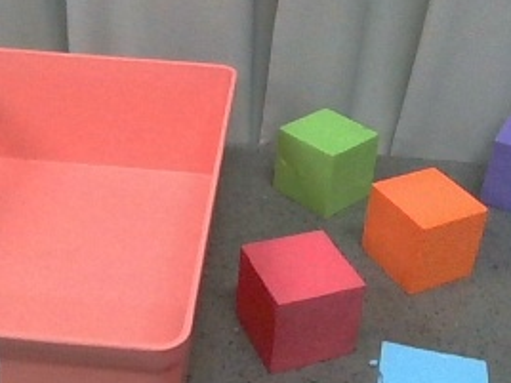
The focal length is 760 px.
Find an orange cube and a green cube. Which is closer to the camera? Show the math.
Orange cube: pixel (424, 229), depth ≈ 52.8 cm
Green cube: pixel (327, 149), depth ≈ 61.8 cm
Compare the depths: 52.8 < 61.8
Answer: orange cube
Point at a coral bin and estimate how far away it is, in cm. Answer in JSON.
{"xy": [25, 195], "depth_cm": 63.8}
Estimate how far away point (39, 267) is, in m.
0.56
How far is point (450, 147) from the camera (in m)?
0.72
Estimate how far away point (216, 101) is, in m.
0.64
